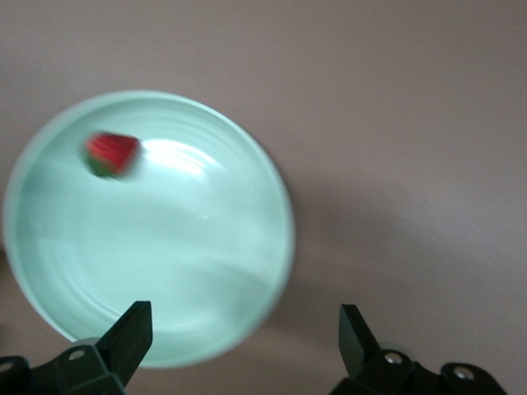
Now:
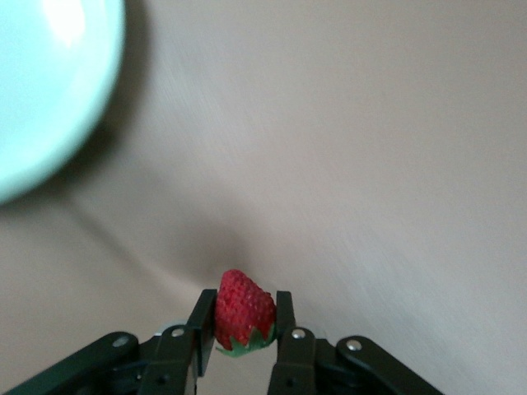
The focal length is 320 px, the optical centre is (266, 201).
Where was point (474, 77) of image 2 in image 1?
[511, 101]
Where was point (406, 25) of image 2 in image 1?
[449, 88]
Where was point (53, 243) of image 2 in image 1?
[274, 334]
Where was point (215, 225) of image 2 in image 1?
[372, 277]
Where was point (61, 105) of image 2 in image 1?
[250, 249]
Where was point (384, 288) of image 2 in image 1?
[501, 270]
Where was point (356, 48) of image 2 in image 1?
[420, 120]
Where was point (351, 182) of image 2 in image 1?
[451, 210]
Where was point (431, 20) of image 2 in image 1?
[465, 76]
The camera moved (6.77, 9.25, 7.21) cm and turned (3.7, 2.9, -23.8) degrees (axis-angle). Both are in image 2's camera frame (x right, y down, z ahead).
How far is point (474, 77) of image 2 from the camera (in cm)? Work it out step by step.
In image 1: (511, 101)
Lens distortion: small
Without the rotation = (511, 101) rotated by (-3.7, -2.9, 23.8) degrees = (499, 224)
Shift in y = 224 - 77 = 147 px
Pixels from centre = 224 - 201 = 23 px
Depth = (focal length * move down - pixels from centre * move ahead) / shift = (320 * 9.25 - 23 * 7.21) / 147 = (2960 - 165.83) / 147 = 2794.17 / 147 = 19.0 cm
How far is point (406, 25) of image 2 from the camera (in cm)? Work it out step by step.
In image 1: (449, 88)
Lens distortion: small
Without the rotation = (449, 88) rotated by (-3.7, -2.9, 23.8) degrees = (451, 189)
Shift in y = 189 - 25 = 164 px
Pixels from centre = 189 - 201 = -12 px
Depth = (focal length * move down - pixels from centre * move ahead) / shift = (320 * 9.25 - (-12) * 7.21) / 164 = (2960 - (-86.52)) / 164 = 3046.52 / 164 = 18.6 cm
